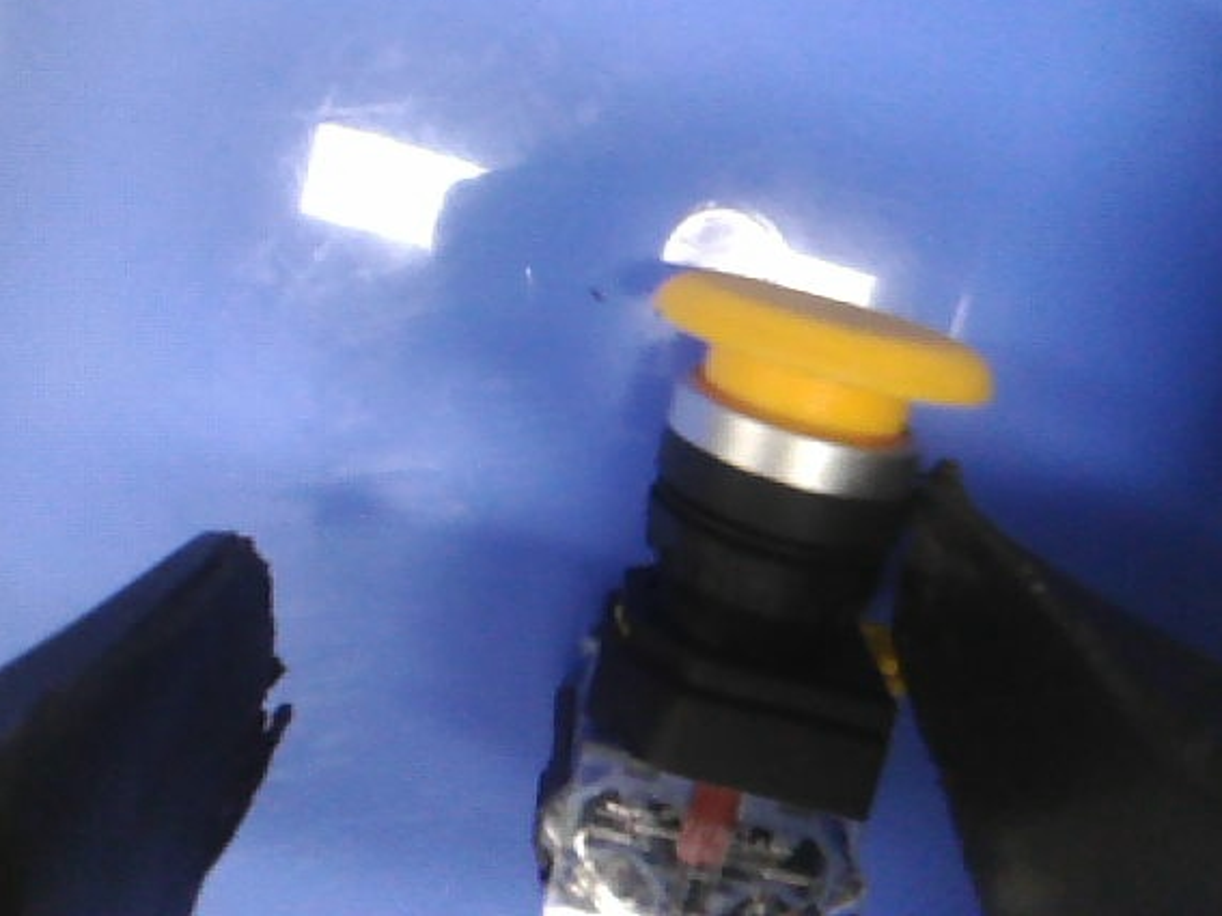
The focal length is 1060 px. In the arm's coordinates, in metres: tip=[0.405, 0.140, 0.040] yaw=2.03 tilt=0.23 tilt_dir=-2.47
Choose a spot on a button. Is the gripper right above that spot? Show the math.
Button: pixel (768, 593)
Spot straight below the gripper: (583, 630)
Offset right in the picture ≈ 0.019 m
Offset up in the picture ≈ 0.009 m
Picture right, in the arm's axes = (cos(yaw), sin(yaw)) = (cos(2.03), sin(2.03)) = (-0.443, 0.896)
Picture up, in the arm's axes = (-sin(yaw), cos(yaw)) = (-0.896, -0.443)
Move = offset right × picture right + offset up × picture up = 0.019 × (-0.443, 0.896) + 0.009 × (-0.896, -0.443) = (-0.016, 0.013) m
Goal = tip + move = (0.405, 0.140) + (-0.016, 0.013) = (0.389, 0.153) m
Distance to move = √((-0.016)² + 0.013²) = 0.021 m
Lined up (within 0.02 m)? 0.021 ≥ 0.02, so no
